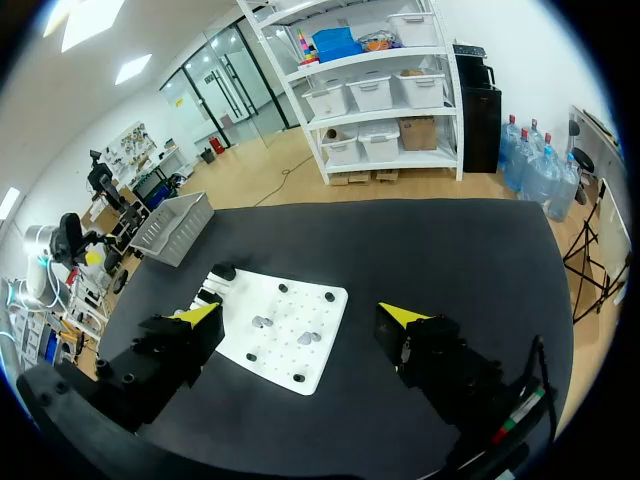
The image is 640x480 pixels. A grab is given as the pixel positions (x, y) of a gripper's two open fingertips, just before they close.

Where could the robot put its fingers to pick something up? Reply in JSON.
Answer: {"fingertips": [[218, 289], [234, 260]]}

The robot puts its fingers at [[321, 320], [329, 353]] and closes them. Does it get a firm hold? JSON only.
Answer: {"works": false, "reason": "misses"}

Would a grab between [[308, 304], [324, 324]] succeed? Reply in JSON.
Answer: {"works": false, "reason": "misses"}

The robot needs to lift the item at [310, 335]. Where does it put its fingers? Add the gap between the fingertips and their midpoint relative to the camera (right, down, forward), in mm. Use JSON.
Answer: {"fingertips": [[300, 333], [319, 349]], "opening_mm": 37, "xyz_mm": [3, 141, 251]}

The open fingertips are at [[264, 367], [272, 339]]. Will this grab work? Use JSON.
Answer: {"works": false, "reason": "misses"}

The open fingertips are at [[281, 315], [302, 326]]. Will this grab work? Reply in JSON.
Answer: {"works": false, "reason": "misses"}

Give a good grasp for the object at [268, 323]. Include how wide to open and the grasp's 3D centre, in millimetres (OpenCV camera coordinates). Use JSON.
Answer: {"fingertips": [[261, 338], [269, 312]], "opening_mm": 42, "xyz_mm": [-61, 135, 286]}

